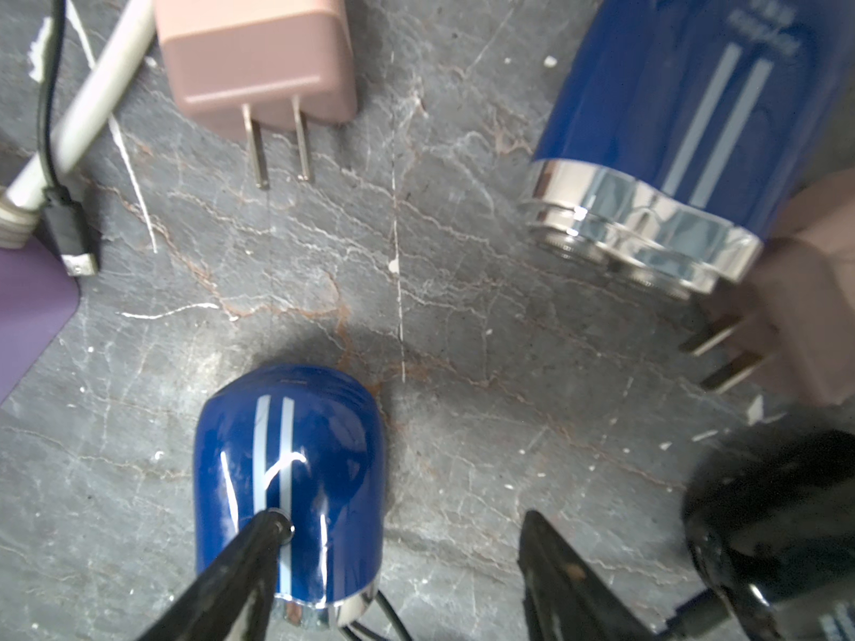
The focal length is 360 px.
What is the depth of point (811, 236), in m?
0.084
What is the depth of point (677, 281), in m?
0.081
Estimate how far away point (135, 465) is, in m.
0.129
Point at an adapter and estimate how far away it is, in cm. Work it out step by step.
Position in the image: (259, 65)
Opposite edges: (174, 97), (353, 80)
Size in the image = sqrt((353 - 174)^2 + (97 - 80)^2) = 180 px
True size ≈ 4.1 cm
Depth = focal length * true size / size in the image = 360 * 4.1 / 180 = 8.2 cm
